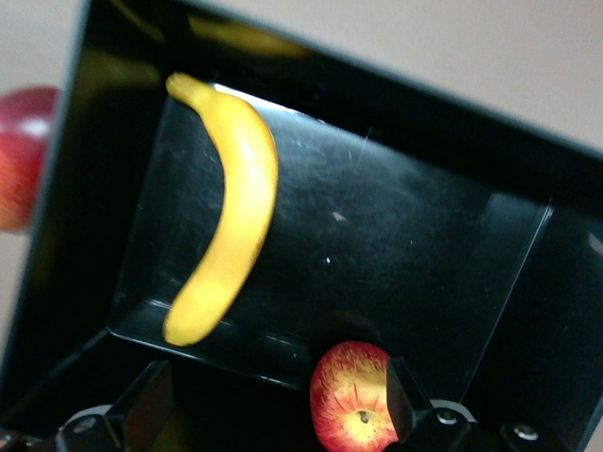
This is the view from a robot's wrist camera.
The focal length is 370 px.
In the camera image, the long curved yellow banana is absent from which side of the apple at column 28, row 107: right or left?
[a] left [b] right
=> a
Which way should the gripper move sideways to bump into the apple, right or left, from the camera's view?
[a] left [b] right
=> a
